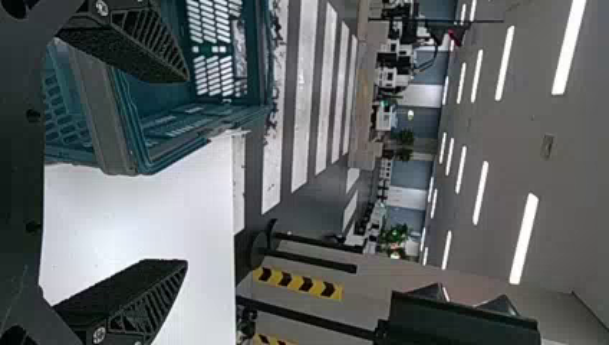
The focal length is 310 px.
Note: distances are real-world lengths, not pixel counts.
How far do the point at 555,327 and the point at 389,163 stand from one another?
11320 millimetres

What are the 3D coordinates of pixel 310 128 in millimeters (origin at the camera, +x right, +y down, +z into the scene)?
(78, -523, 3849)

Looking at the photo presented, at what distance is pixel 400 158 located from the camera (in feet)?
42.80

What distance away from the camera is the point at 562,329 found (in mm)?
2210

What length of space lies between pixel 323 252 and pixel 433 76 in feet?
36.89

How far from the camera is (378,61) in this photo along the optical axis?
8.74m

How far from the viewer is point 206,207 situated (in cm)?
65.6

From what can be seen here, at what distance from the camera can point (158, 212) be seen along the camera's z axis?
53.1 centimetres

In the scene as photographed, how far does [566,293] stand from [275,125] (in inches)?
114.62

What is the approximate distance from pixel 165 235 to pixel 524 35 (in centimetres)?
596.7

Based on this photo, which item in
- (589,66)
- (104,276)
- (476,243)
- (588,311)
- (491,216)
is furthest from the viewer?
(476,243)

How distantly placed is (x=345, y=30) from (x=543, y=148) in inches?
126.86

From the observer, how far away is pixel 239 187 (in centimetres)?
233.8

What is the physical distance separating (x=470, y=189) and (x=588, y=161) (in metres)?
4.31

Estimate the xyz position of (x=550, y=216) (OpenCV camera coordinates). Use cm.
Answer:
(257.0, 47.3, 321.9)

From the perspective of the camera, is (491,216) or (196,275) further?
(491,216)

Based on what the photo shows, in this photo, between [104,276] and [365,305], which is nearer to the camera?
[104,276]

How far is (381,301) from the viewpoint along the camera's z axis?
2.46m

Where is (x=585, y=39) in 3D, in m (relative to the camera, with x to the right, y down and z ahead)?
(2.759, -1.295, 3.041)

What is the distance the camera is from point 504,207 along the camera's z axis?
15.062ft

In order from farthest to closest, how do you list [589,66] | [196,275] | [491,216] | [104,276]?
[491,216]
[589,66]
[196,275]
[104,276]

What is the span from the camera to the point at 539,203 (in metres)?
3.52
